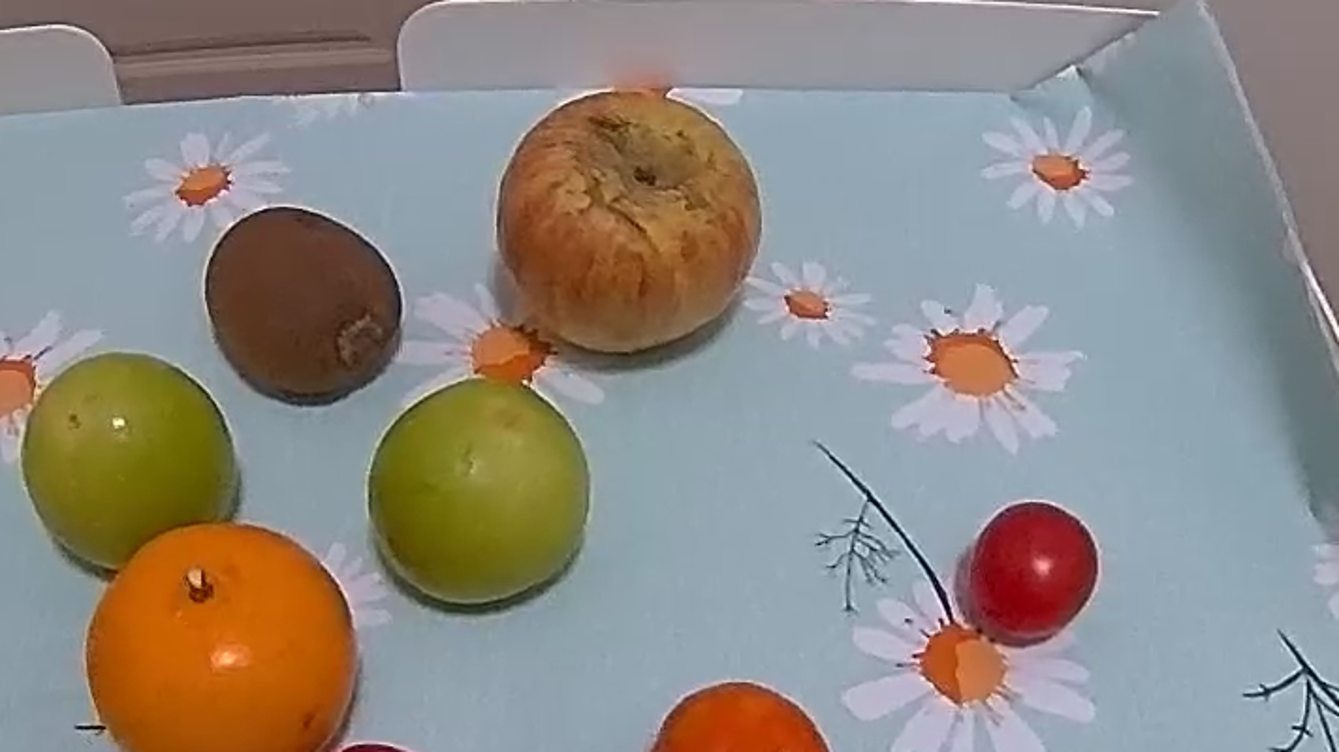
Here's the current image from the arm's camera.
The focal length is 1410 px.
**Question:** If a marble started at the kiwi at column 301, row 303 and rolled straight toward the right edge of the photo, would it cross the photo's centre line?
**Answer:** yes

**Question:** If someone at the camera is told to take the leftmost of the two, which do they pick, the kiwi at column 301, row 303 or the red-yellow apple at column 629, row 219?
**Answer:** the kiwi

